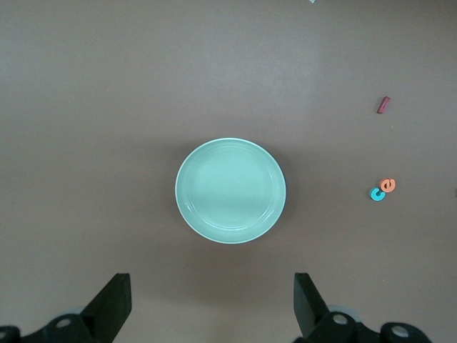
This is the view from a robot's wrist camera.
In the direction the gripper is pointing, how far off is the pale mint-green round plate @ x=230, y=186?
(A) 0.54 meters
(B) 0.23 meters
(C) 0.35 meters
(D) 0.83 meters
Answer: C
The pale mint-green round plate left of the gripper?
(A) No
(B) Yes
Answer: A
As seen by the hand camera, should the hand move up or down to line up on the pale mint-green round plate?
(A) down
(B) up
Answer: B
